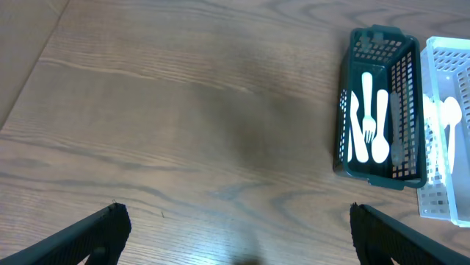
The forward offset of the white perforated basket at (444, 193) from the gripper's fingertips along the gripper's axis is 22 cm.
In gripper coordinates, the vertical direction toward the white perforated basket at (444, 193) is down.
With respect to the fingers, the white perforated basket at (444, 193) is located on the right.
